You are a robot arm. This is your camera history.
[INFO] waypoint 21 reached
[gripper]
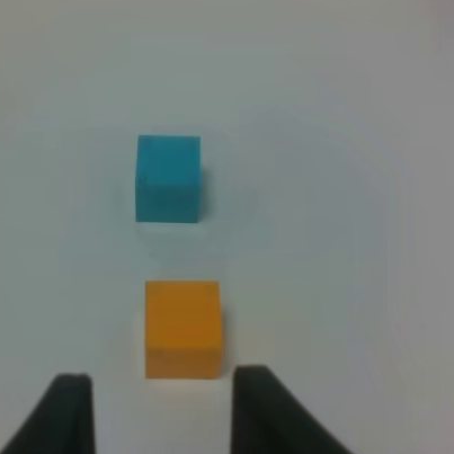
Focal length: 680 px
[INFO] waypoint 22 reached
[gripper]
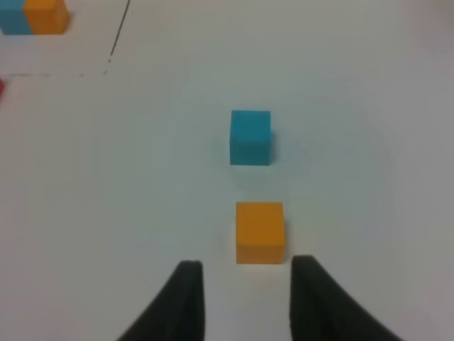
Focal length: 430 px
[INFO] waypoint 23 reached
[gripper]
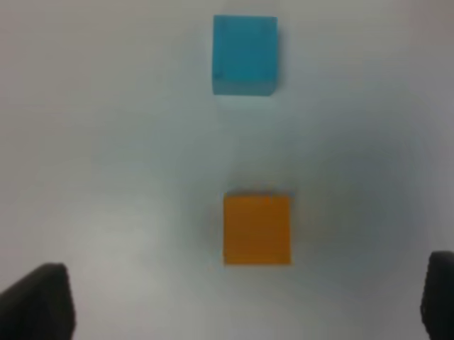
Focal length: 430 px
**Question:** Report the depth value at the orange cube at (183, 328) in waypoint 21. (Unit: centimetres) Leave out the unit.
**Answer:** 35.1

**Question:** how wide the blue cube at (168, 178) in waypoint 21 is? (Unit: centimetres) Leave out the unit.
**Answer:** 4.0

